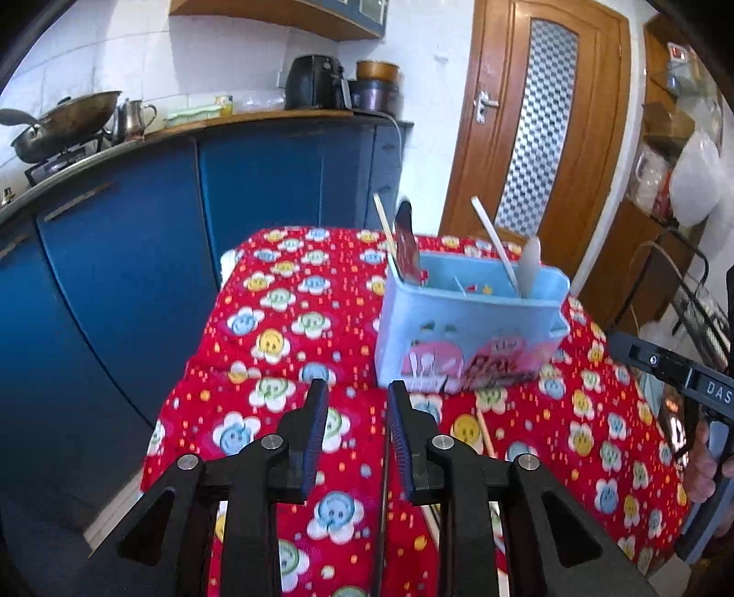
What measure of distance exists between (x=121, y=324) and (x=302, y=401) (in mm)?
524

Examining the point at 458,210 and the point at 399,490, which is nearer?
the point at 399,490

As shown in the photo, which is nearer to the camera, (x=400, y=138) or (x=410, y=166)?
(x=400, y=138)

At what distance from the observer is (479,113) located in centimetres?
107.7

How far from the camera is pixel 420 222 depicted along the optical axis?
5.318 feet

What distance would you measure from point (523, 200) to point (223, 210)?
1.407 meters

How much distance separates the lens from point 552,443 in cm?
20.5

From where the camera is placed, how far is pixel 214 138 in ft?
1.575

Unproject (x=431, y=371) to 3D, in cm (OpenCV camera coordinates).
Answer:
(6.1, 4.9, 23.6)

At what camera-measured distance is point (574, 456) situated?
0.191m

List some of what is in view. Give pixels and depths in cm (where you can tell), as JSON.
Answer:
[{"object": "wooden chopstick", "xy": [385, 228]}, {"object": "pale spoon", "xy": [529, 262], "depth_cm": 21.4}, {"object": "light blue caddy", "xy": [468, 331], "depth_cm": 20.8}, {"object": "red flowered tablecloth", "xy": [285, 322], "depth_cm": 30.1}, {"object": "thin dark rod", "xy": [384, 496], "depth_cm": 17.6}, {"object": "dark-bladed knife", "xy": [407, 248], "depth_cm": 16.7}]

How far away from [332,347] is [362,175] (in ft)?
3.490

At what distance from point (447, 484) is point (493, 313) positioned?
0.162 meters

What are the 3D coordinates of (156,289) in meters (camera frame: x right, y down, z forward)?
(-0.463, -0.057, 0.521)

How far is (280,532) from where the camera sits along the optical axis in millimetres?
146

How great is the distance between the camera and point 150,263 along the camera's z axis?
0.482 m

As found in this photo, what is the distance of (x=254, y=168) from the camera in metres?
0.632

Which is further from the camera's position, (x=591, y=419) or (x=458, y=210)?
(x=458, y=210)
